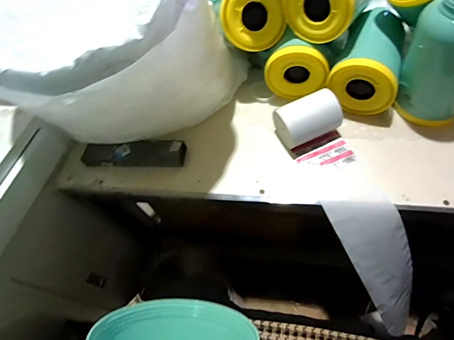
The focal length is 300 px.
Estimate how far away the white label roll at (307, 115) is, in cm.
60.0
